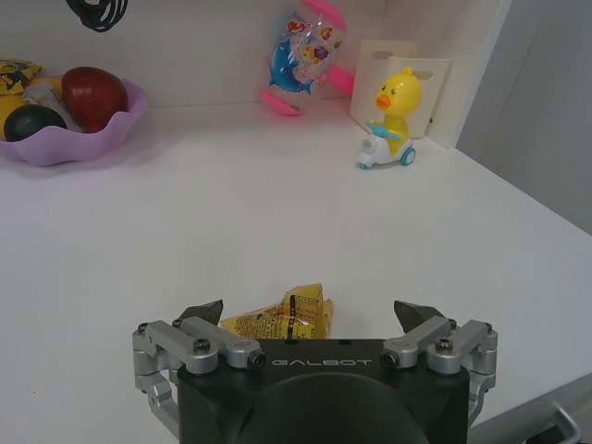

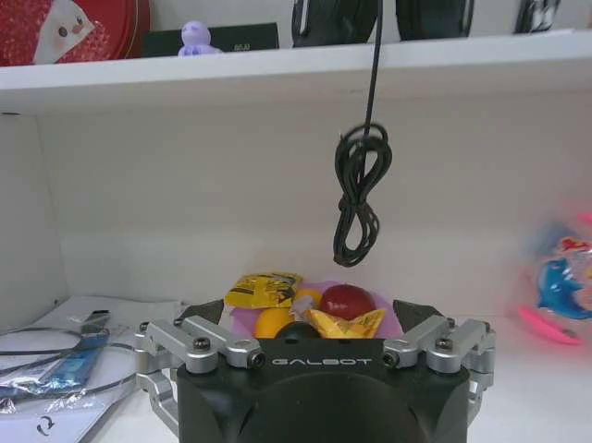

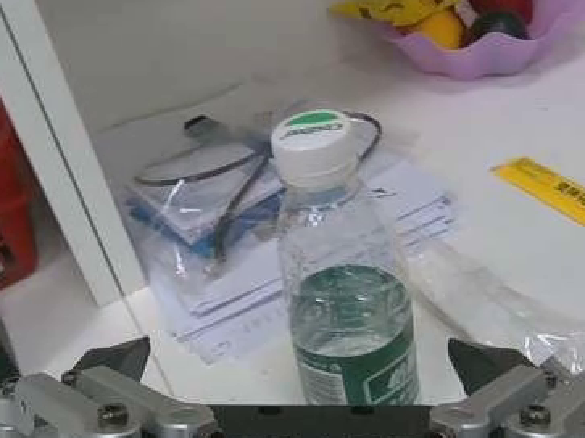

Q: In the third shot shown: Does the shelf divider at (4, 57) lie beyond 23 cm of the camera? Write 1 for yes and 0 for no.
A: 1
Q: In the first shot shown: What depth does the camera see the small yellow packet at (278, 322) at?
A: ~21.9 cm
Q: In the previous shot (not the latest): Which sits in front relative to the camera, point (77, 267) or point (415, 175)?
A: point (415, 175)
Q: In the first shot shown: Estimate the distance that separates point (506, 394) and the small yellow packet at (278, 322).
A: ~16.3 cm
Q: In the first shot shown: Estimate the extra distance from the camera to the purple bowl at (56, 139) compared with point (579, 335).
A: ~9.4 cm
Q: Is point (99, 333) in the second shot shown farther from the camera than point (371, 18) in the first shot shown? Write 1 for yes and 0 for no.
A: 0
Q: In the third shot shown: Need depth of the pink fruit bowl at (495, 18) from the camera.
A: ~62.0 cm
